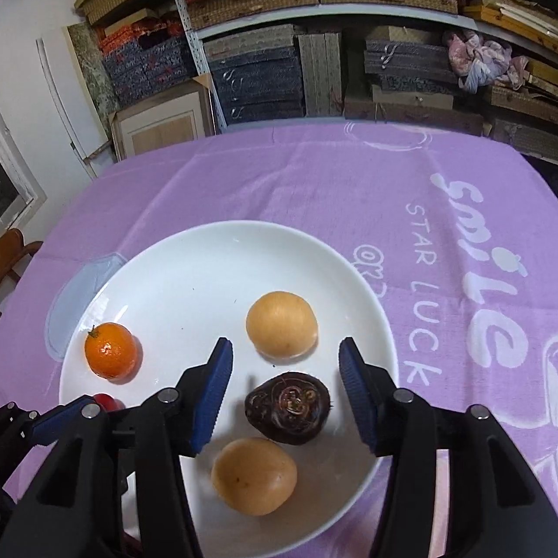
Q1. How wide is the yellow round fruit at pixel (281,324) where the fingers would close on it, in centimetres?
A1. 4.4 cm

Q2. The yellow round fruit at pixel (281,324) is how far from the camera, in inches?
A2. 6.2 in

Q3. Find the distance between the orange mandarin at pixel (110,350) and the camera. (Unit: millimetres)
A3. 163 mm

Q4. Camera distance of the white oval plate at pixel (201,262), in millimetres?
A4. 232 mm

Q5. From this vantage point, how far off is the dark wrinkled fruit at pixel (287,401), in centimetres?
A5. 13.5 cm

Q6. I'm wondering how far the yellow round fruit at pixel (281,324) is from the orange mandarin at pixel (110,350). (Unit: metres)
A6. 0.130 m

